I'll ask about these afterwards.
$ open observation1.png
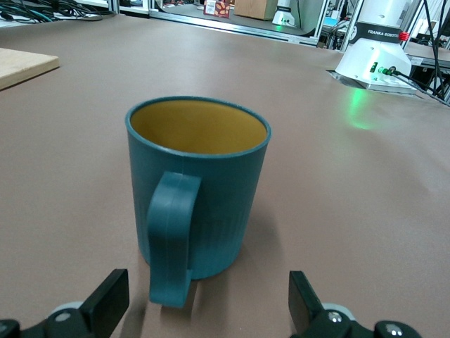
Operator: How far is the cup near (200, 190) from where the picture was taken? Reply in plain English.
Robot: 13 centimetres or so.
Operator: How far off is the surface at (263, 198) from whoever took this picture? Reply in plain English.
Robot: Estimated at 26 centimetres.
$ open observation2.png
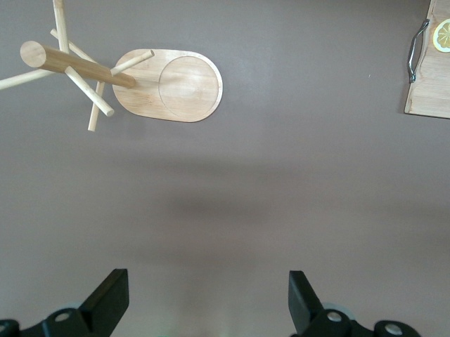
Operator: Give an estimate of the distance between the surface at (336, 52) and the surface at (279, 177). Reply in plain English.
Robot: It comes to 28 centimetres.
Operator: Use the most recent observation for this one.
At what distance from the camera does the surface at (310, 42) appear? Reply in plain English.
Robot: 53 centimetres, roughly.
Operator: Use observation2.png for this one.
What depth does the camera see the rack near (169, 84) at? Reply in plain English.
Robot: Roughly 54 centimetres.
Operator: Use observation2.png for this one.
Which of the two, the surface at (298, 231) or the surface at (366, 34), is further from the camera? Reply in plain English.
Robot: The farther one is the surface at (298, 231).
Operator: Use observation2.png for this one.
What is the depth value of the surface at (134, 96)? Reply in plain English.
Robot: Approximately 55 centimetres.
